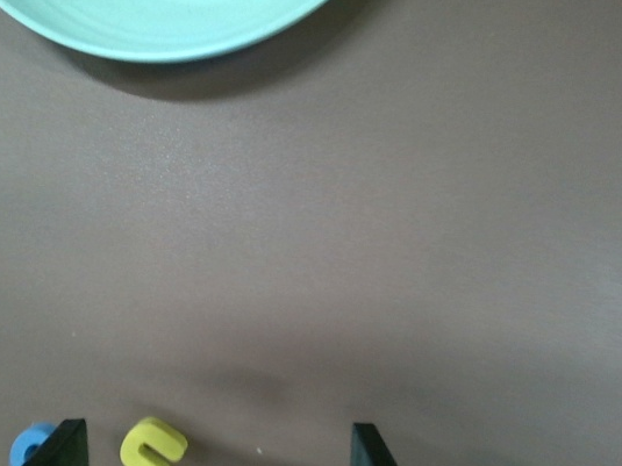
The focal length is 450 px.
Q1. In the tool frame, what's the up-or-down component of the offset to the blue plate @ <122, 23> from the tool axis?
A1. 15.8 centimeters up.

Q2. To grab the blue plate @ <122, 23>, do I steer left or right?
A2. Left.

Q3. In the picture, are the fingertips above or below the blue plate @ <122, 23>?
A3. Below.

